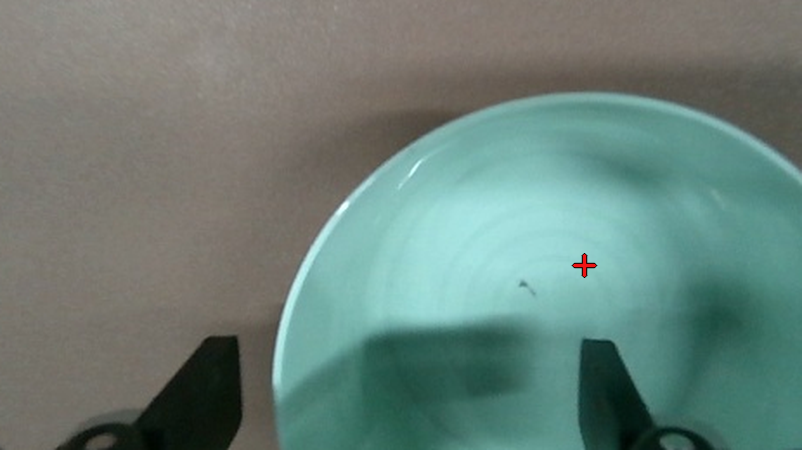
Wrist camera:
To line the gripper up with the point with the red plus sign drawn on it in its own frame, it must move 2.8 cm up.
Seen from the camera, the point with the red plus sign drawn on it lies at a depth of 17.1 cm.
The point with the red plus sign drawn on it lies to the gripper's right.
